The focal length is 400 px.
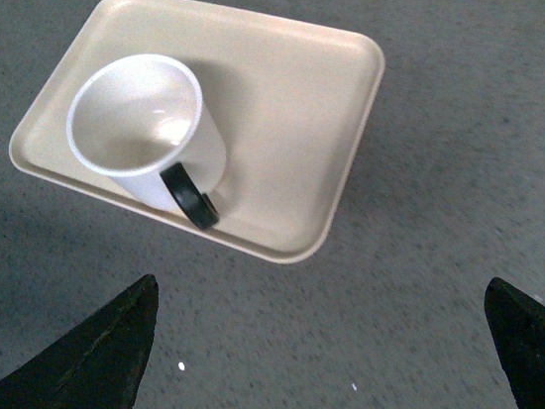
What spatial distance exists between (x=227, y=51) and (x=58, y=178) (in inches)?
7.74

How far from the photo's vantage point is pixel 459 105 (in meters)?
0.332

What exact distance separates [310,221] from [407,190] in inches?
3.21

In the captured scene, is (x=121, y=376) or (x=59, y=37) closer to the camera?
(x=121, y=376)

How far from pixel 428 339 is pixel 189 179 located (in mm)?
196

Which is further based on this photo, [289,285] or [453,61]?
[453,61]

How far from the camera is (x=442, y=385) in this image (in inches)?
10.14

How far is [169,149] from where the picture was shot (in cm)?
35.6

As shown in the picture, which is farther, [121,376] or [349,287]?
[349,287]

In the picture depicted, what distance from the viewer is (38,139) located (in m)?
0.384

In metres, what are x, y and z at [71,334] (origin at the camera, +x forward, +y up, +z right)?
(0.077, -0.025, -0.038)

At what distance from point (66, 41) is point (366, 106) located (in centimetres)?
33.0

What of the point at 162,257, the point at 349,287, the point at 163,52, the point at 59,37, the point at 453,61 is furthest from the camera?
the point at 59,37

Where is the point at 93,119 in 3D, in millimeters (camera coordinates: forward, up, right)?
(285, 61, -127)

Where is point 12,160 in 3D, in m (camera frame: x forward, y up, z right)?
(0.366, 0.040, -0.236)

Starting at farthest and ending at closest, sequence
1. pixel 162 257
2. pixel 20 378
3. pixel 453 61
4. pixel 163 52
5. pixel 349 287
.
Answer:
pixel 163 52 > pixel 453 61 > pixel 162 257 > pixel 349 287 > pixel 20 378

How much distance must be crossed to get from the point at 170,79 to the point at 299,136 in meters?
0.115

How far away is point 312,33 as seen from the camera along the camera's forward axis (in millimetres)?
377

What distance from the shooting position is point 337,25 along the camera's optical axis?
1.267ft

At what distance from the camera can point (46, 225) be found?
34.7cm

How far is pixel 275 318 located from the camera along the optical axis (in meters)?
0.290

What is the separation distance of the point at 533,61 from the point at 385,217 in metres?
0.203

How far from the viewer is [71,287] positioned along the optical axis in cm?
32.2
